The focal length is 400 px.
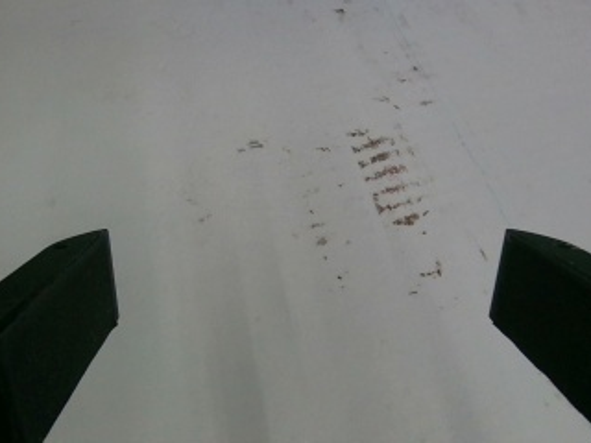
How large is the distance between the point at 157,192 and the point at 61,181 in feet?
0.183

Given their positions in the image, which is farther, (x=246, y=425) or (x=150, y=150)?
(x=150, y=150)

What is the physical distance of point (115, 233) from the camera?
8.39 inches

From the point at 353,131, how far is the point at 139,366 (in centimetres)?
18.7

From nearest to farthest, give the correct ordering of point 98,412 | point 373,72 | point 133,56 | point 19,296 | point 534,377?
point 19,296, point 98,412, point 534,377, point 133,56, point 373,72

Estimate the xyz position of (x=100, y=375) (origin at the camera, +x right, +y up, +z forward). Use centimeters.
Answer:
(-9.3, -7.3, 18.3)

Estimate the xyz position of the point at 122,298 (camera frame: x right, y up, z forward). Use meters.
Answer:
(-0.089, -0.039, 0.200)

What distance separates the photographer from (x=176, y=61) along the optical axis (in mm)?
269

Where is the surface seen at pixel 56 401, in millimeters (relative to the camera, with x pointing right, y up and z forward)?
(-42, -32, 68)

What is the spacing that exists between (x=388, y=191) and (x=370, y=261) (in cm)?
4.8

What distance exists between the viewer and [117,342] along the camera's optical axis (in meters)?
0.190

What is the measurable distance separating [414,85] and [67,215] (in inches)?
9.50

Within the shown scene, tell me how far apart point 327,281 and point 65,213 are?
0.492 ft

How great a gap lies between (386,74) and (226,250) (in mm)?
173

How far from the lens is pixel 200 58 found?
0.274 metres

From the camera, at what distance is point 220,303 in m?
0.206

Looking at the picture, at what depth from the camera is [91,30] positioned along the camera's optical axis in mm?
271

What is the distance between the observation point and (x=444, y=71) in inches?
11.76

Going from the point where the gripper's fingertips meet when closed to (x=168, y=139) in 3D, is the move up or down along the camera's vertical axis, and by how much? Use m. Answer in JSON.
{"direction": "up", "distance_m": 0.059}

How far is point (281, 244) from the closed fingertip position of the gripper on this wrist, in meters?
0.112

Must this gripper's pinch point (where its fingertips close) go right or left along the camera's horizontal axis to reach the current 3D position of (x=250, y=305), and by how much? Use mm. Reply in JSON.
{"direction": "left", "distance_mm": 24}

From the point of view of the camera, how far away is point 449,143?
0.271 m

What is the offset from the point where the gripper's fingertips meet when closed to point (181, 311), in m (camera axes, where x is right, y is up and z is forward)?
(-0.059, -0.037, 0.089)

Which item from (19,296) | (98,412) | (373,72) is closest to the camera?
(19,296)

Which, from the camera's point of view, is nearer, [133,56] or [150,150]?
[150,150]

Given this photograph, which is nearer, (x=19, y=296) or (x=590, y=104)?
(x=19, y=296)

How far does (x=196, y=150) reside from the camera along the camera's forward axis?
242 millimetres
